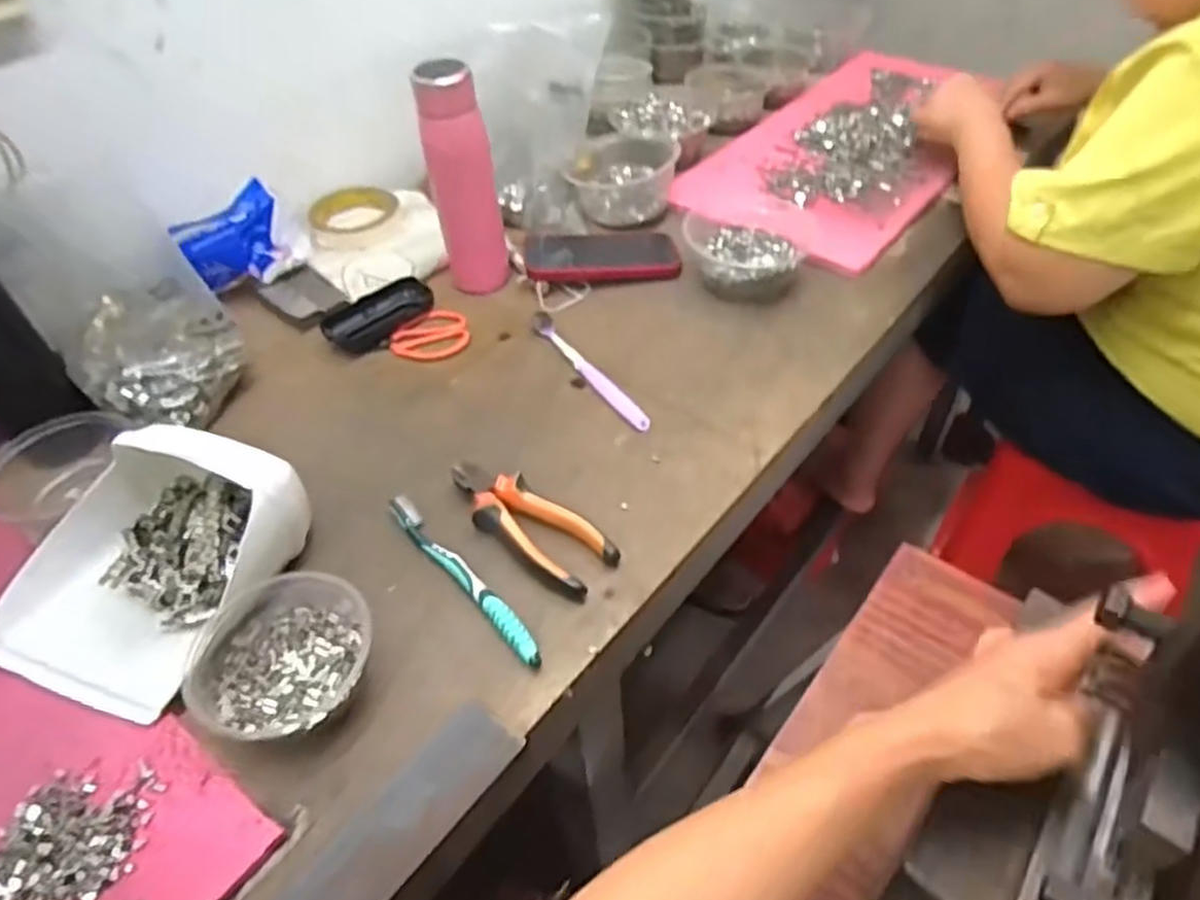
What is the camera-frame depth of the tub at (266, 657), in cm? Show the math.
Edge pixels: (190, 656), (369, 656)
True size across the line of sight ≈ 11.5 cm
Size in the image = 369 - 190 = 179 px
Focal length ≈ 770 px
Distance = focal length * true size / size in the image = 770 * 11.5 / 179 = 49.5 cm
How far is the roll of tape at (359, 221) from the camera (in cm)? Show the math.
Edge pixels: (307, 219), (399, 203)
True size across the line of sight ≈ 10.3 cm
Size in the image = sqrt((399 - 307)^2 + (219 - 203)^2) = 93 px
Distance = focal length * true size / size in the image = 770 * 10.3 / 93 = 85.3 cm
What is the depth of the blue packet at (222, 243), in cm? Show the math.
Edge pixels: (181, 253), (274, 196)
True size across the line of sight ≈ 10.5 cm
Size in the image = sqrt((274 - 181)^2 + (253 - 196)^2) = 109 px
Distance = focal length * true size / size in the image = 770 * 10.5 / 109 = 74.2 cm
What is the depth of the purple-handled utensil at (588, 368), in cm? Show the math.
Edge pixels: (535, 316), (648, 431)
True size across the line of sight ≈ 15.0 cm
Size in the image = sqrt((648 - 535)^2 + (431 - 316)^2) = 161 px
Distance = focal length * true size / size in the image = 770 * 15.0 / 161 = 71.7 cm
